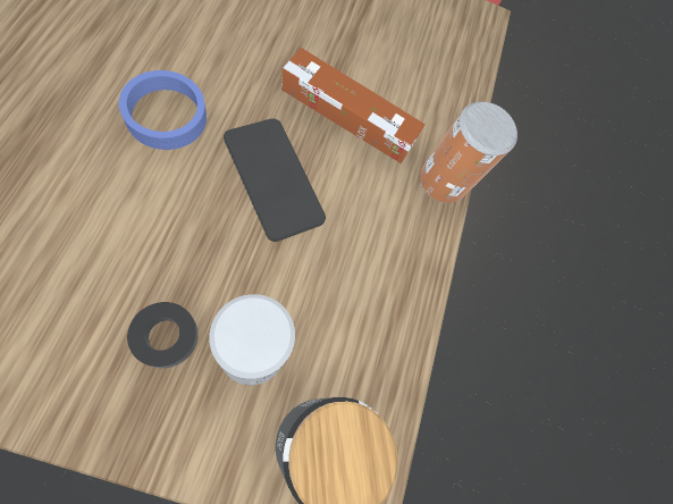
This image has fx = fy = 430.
Q1. Please tell me the depth of the can located at (x=468, y=151) as seen from the camera.
A1. roughly 17.7 inches

Q2. What depth would a depth sensor at the camera report for the jar located at (x=337, y=458)?
A2. roughly 11.8 inches

Q3. Does the box located at (x=350, y=105) or point (x=173, y=452) sit farther from the camera?
A3. the box located at (x=350, y=105)

